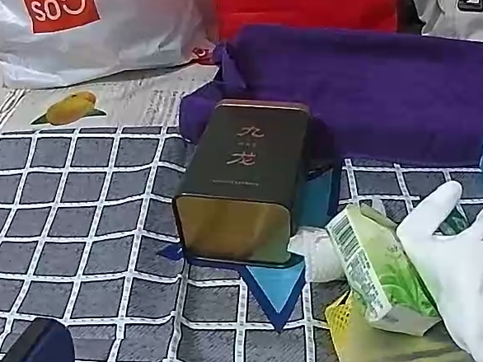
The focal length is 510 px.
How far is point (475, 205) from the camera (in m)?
0.398
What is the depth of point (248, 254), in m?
0.354
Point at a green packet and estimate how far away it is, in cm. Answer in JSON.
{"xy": [378, 274], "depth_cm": 26.4}
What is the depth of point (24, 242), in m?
0.368
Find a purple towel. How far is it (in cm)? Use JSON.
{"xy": [378, 84], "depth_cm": 54.7}
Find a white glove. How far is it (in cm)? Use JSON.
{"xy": [465, 265], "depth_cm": 24.8}
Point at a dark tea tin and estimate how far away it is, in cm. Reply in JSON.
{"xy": [242, 183], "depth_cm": 32.9}
